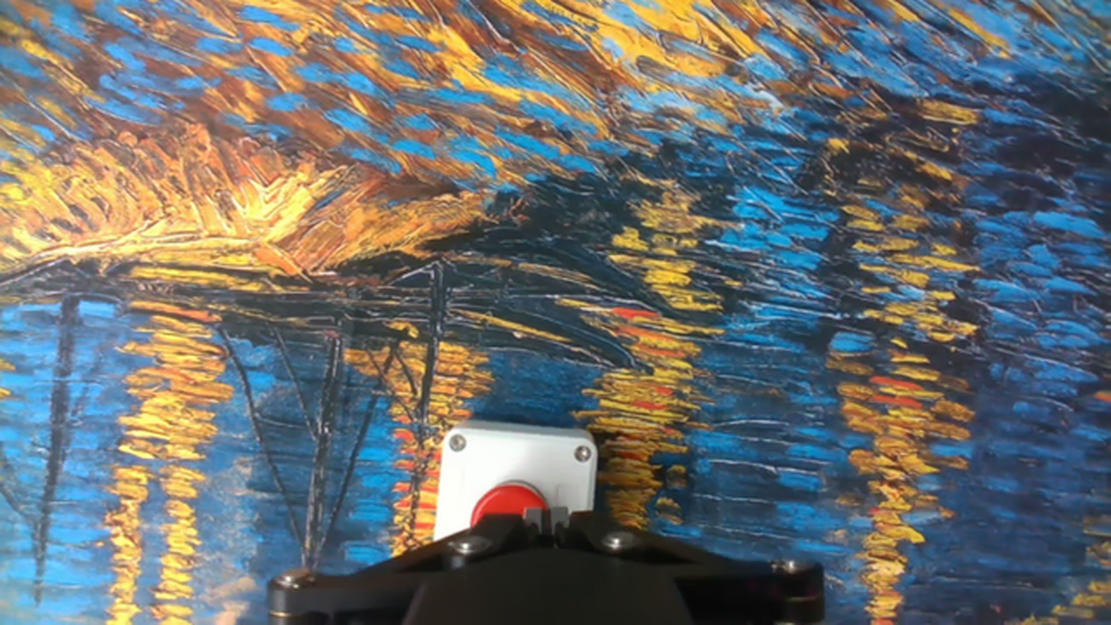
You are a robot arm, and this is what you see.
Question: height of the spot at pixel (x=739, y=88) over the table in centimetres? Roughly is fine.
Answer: 0

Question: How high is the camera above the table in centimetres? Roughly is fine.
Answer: 40

